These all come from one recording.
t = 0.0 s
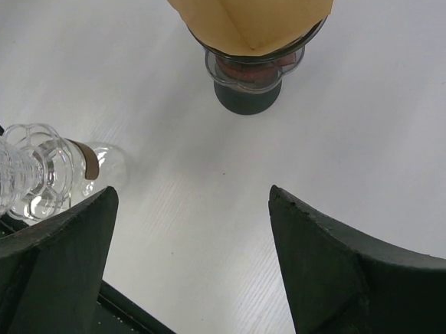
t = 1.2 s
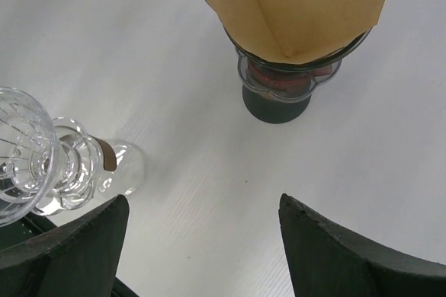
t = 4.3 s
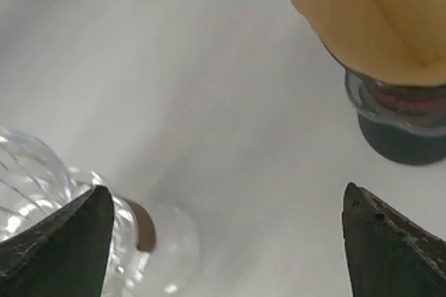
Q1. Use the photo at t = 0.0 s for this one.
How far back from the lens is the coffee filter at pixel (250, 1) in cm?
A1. 23.9 cm

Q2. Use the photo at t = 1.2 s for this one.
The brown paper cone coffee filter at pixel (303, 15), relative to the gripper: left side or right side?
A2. right

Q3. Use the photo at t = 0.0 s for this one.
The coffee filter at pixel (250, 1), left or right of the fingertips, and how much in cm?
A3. right by 4.5 cm

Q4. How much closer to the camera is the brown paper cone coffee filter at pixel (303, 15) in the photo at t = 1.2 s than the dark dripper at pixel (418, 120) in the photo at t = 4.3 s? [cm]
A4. 7.7 cm

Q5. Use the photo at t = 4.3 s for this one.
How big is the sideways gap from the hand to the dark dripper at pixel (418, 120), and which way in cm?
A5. right by 10.5 cm

